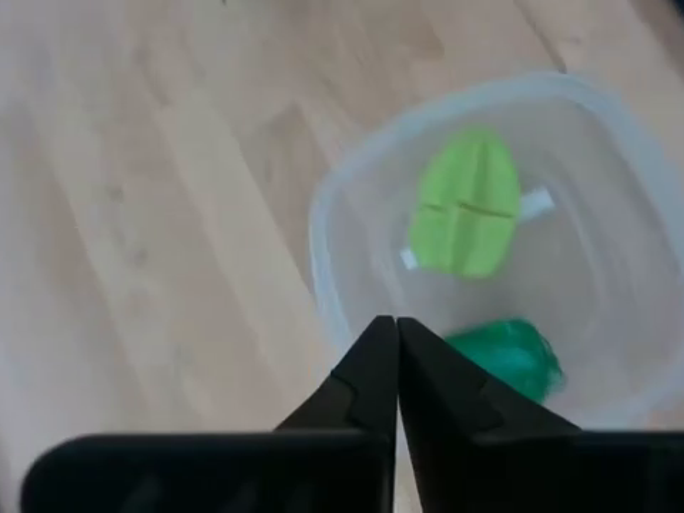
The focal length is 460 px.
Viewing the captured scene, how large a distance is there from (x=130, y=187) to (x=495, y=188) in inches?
9.83

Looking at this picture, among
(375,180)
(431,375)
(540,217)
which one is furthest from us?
(375,180)

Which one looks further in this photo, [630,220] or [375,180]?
[375,180]

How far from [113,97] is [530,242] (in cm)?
30.2

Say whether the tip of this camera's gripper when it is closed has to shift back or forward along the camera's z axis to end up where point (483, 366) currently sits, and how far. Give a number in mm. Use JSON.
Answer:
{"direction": "forward", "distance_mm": 101}

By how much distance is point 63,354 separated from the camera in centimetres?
34.2

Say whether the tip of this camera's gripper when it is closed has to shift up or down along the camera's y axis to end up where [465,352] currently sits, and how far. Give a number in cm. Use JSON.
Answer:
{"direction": "down", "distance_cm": 2.5}

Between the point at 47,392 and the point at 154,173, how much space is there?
18.3 cm

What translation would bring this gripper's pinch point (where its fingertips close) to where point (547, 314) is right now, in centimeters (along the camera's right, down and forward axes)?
(9.7, 1.1, 13.5)

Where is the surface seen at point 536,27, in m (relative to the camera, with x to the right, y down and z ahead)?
(0.108, -0.127, 0.253)

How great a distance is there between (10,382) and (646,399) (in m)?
0.429

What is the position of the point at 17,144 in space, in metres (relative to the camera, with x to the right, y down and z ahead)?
(-0.251, -0.087, 0.363)

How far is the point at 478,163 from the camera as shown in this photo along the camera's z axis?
8.57 inches

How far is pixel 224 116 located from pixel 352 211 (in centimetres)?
11.1

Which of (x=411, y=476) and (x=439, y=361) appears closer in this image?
(x=439, y=361)

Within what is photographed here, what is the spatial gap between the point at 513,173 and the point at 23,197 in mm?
355

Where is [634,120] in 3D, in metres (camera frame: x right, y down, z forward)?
(0.154, -0.071, 0.236)

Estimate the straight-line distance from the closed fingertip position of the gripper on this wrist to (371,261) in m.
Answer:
0.167

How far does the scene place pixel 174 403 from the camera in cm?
31.2

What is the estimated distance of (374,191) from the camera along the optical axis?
0.276m

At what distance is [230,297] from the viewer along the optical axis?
0.994 feet

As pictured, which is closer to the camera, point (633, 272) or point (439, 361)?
point (439, 361)

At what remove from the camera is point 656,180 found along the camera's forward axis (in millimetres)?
231

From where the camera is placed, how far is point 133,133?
0.331 metres

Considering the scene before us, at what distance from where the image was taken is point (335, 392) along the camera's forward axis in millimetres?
69

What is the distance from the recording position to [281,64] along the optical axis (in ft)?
0.979

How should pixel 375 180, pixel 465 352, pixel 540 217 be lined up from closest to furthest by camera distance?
pixel 465 352, pixel 540 217, pixel 375 180
